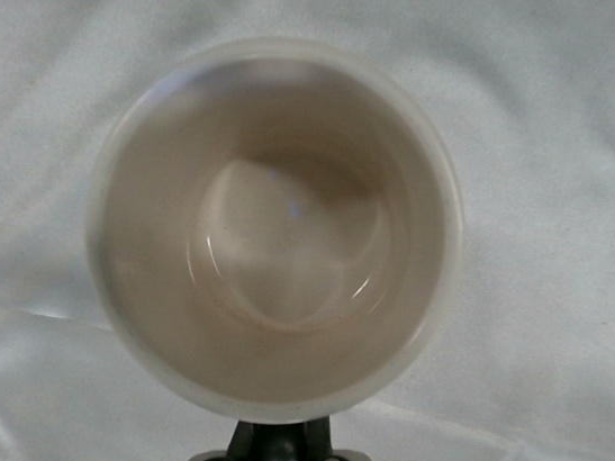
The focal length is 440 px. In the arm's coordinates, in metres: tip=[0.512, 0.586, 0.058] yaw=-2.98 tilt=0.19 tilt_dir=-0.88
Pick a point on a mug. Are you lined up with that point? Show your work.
Mug: pixel (276, 231)
Spot straight below the gripper: (285, 429)
Error right in the picture ≈ -0.006 m
Error up in the picture ≈ 0.078 m
Picture right, in the arm's axes = (cos(yaw), sin(yaw)) = (cos(-2.98), sin(-2.98)) = (-0.987, -0.161)
Picture up, in the arm's axes = (-sin(yaw), cos(yaw)) = (0.161, -0.987)
Move = error right · picture right + error up · picture up = -0.006 · (-0.987, -0.161) + 0.078 · (0.161, -0.987) = (0.018, -0.076) m
New position = tip + move = (0.512, 0.586) + (0.018, -0.076) = (0.530, 0.510) m
Length of the move = √(0.018² + (-0.076)²) = 0.078 m
Lined up (within 0.02 m)? 0.078 ≥ 0.02, so no
